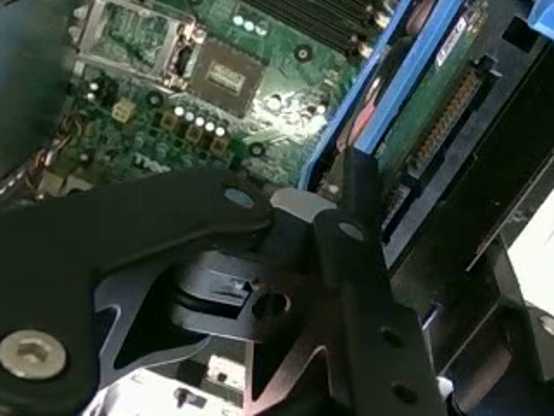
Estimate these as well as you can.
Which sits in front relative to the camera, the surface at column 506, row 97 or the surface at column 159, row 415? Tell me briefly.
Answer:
The surface at column 506, row 97, I think.
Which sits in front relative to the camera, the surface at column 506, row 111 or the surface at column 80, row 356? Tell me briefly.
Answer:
The surface at column 80, row 356, I think.
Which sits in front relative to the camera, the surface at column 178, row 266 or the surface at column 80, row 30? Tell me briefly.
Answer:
The surface at column 178, row 266, I think.
